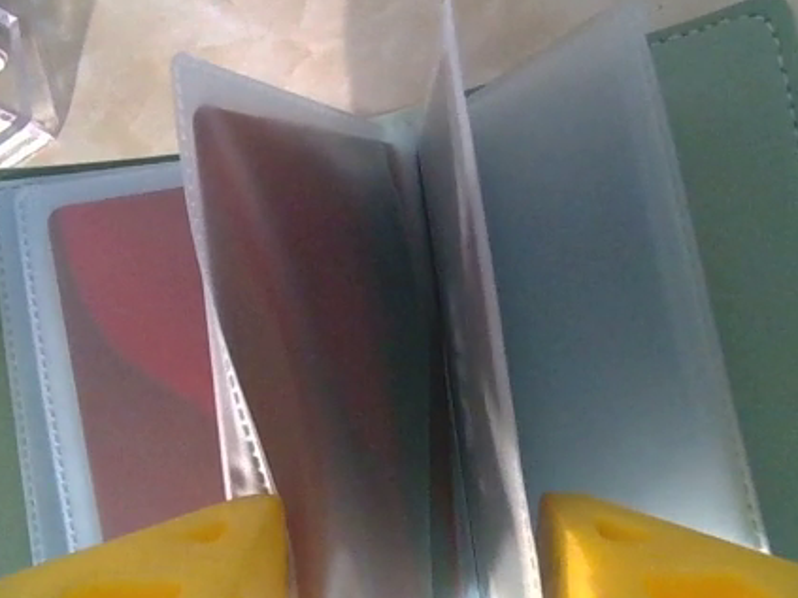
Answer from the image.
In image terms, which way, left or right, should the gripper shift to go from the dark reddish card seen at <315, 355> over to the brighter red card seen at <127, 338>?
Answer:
Left.
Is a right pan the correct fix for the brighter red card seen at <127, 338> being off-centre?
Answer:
No.
